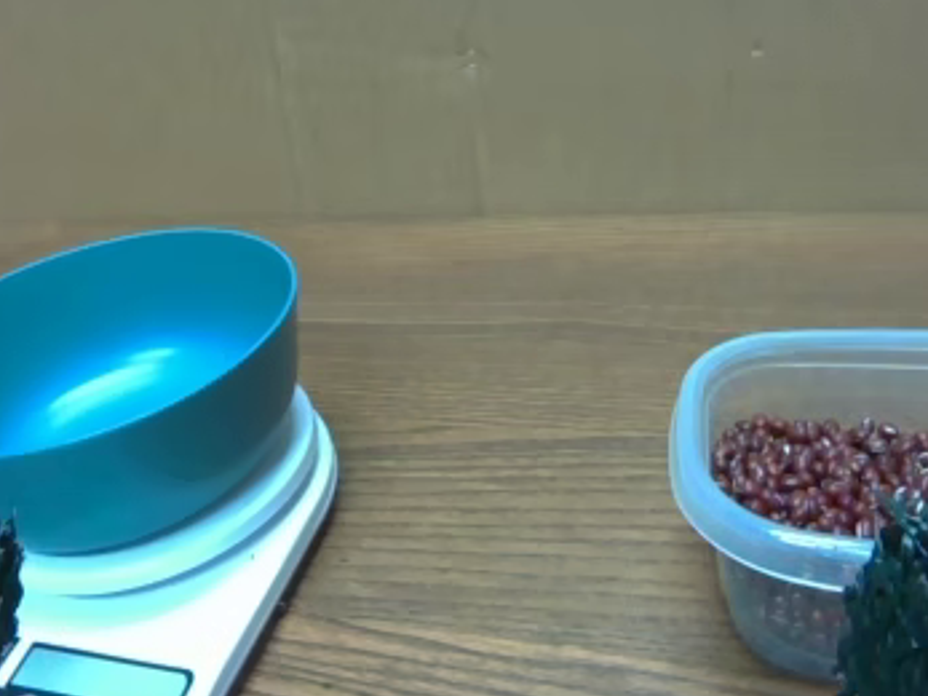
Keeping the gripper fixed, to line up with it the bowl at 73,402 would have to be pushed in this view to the right.
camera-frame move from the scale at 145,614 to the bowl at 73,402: 0.065 meters to the left, 0.059 meters up and 0.093 meters forward
